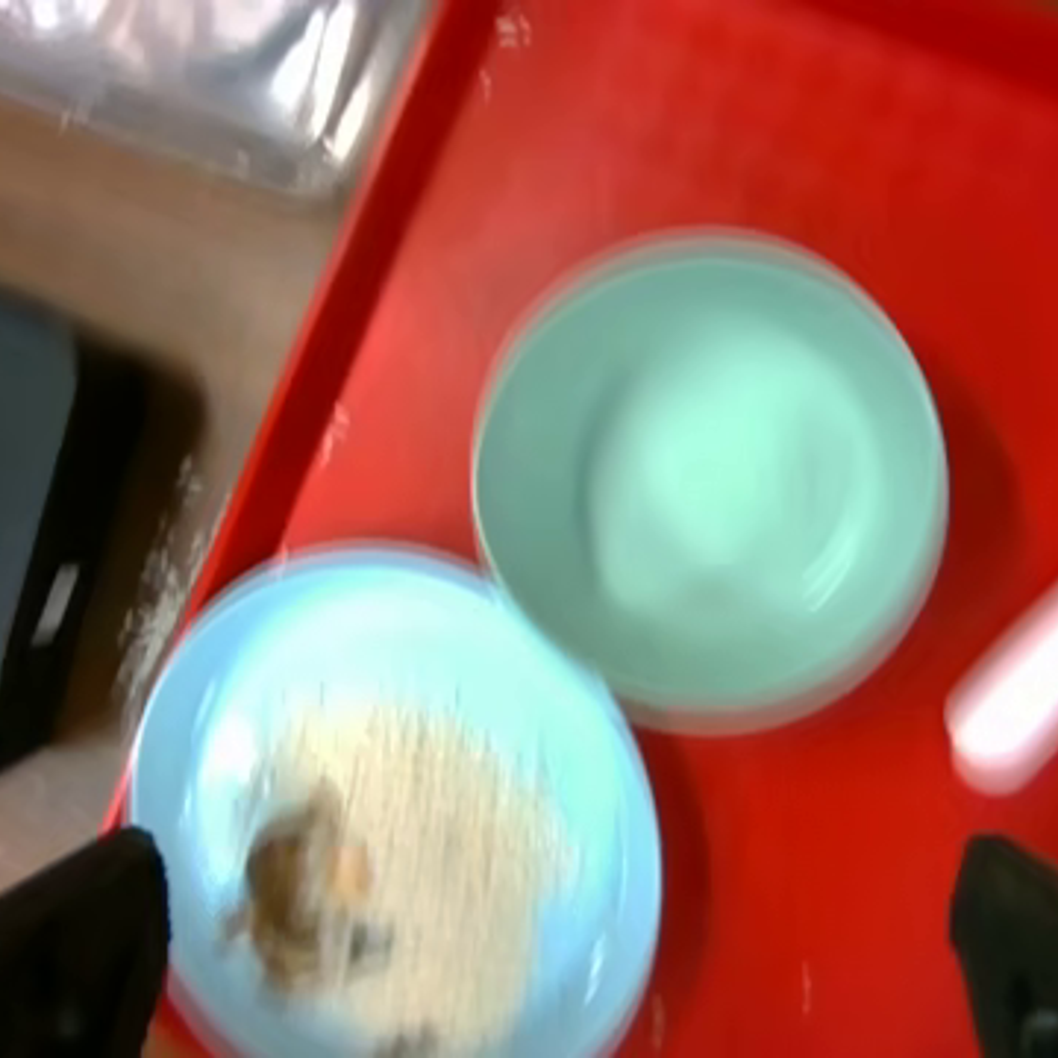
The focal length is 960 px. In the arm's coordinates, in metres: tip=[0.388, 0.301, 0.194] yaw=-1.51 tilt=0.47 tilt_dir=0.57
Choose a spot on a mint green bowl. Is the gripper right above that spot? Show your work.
Mint green bowl: at (715, 454)
Spot straight below the gripper: (718, 632)
Error right in the image ~ -0.002 m
Error up in the image ~ 0.053 m
Image right, in the arm's axes = (cos(yaw), sin(yaw)) = (cos(-1.51), sin(-1.51)) = (0.061, -0.998)
Image up, in the arm's axes = (-sin(yaw), cos(yaw)) = (0.998, 0.061)
Move = error right * image right + error up * image up = -0.002 * (0.061, -0.998) + 0.053 * (0.998, 0.061) = (0.053, 0.005) m
Target = tip + move = (0.388, 0.301) + (0.053, 0.005) = (0.441, 0.306) m
Length of the move = sqrt(0.053**2 + 0.005**2) = 0.053 m
Lined up (within 0.02 m)? 0.053 >= 0.02, so no
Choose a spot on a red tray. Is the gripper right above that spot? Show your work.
Red tray: at (950, 142)
Spot straight below the gripper: (718, 632)
Error right in the image ~ 0.064 m
Error up in the image ~ 0.140 m
Image right, in the arm's axes = (cos(yaw), sin(yaw)) = (cos(-1.51), sin(-1.51)) = (0.061, -0.998)
Image up, in the arm's axes = (-sin(yaw), cos(yaw)) = (0.998, 0.061)
Move = error right * image right + error up * image up = 0.064 * (0.061, -0.998) + 0.140 * (0.998, 0.061) = (0.144, -0.055) m
Target = tip + move = (0.388, 0.301) + (0.144, -0.055) = (0.532, 0.246) m
Length of the move = sqrt(0.144**2 + (-0.055)**2) = 0.154 m
Lined up (within 0.02 m)? 0.154 >= 0.02, so no
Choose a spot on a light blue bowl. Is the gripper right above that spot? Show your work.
Light blue bowl: at (368, 618)
Spot straight below the gripper: (718, 632)
Error right in the image ~ -0.115 m
Error up in the image ~ -0.001 m
Image right, in the arm's axes = (cos(yaw), sin(yaw)) = (cos(-1.51), sin(-1.51)) = (0.061, -0.998)
Image up, in the arm's axes = (-sin(yaw), cos(yaw)) = (0.998, 0.061)
Move = error right * image right + error up * image up = -0.115 * (0.061, -0.998) + (-0.001) * (0.998, 0.061) = (-0.008, 0.115) m
Target = tip + move = (0.388, 0.301) + (-0.008, 0.115) = (0.380, 0.416) m
Length of the move = sqrt((-0.008)**2 + 0.115**2) = 0.115 m
Lined up (within 0.02 m)? 0.115 >= 0.02, so no
